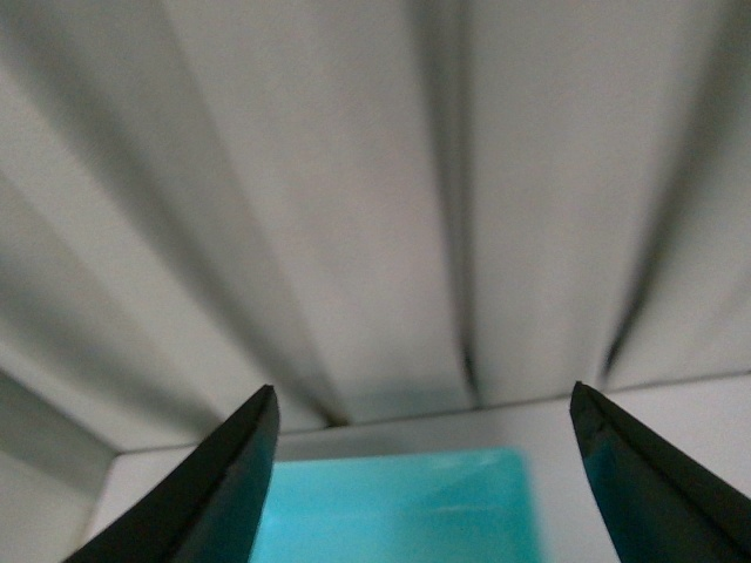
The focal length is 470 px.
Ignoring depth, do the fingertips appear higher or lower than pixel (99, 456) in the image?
The fingertips are higher in the image.
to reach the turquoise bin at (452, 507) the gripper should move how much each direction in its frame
53 mm right, 270 mm down and 159 mm forward in the hand's frame.
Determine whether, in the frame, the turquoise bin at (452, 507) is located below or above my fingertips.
The turquoise bin at (452, 507) appears below the fingertips in the frame.
